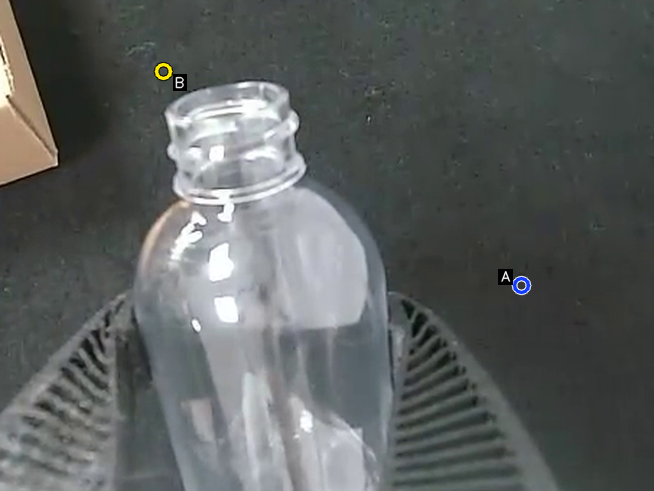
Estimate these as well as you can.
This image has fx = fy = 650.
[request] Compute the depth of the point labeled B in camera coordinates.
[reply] 25.7 cm
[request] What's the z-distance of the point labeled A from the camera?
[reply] 24.0 cm
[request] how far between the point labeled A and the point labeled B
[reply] 15.9 cm
